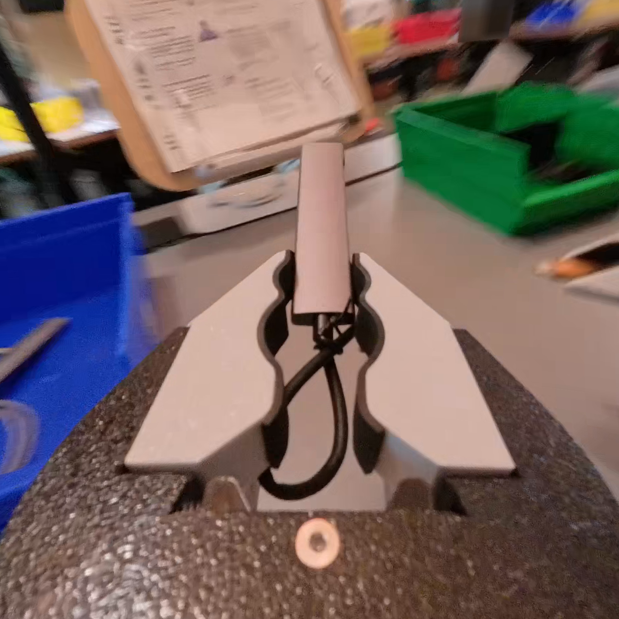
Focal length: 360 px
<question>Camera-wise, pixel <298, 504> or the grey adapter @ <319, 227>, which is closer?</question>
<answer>The grey adapter @ <319, 227>.</answer>
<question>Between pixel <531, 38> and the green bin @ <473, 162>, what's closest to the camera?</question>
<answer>The green bin @ <473, 162>.</answer>
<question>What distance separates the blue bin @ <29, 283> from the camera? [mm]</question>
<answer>410mm.</answer>
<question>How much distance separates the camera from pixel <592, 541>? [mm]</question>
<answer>54mm.</answer>
